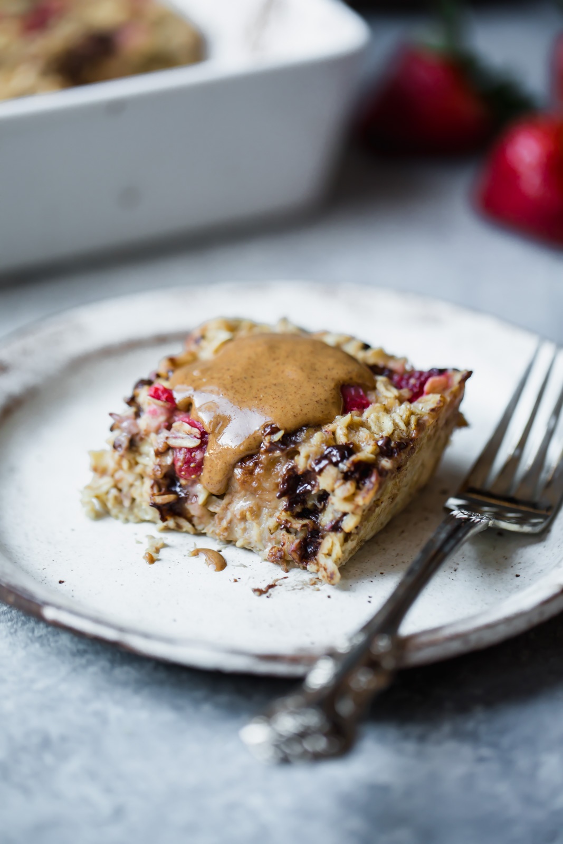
| the nut butter topping z-depth | 313 mm. |
| straight-line distance the nut butter topping at <261, 394> to the fork tine at <498, 433> | 63 mm. |
| the fork tine at <498, 433> z-depth | 341 mm. |
